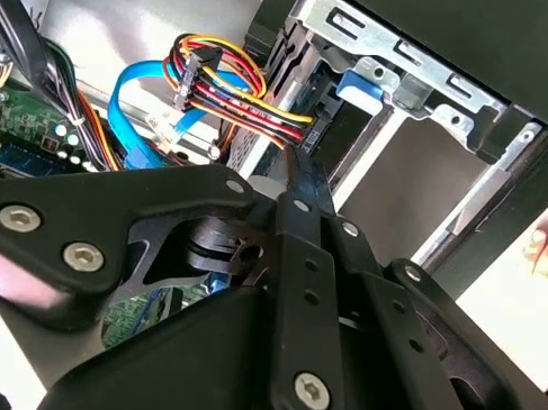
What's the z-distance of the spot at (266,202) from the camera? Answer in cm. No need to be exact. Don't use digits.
Thirteen centimetres.

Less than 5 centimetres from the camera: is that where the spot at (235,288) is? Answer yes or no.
No.

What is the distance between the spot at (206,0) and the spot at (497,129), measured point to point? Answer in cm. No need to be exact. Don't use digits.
Twenty centimetres.

